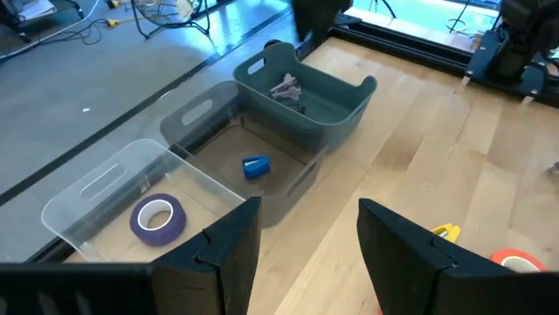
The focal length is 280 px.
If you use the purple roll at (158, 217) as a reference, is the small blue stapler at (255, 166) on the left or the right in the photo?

right

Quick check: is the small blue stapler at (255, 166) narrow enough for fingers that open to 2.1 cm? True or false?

false

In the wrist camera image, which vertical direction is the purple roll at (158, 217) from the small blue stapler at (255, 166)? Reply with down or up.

down

